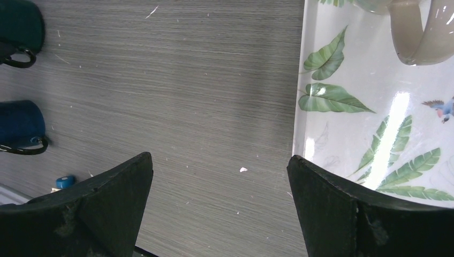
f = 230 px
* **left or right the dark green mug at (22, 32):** left
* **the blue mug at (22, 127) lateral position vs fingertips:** left 35 cm
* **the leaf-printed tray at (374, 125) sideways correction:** right 16 cm
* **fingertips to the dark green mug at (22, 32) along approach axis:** 27 cm
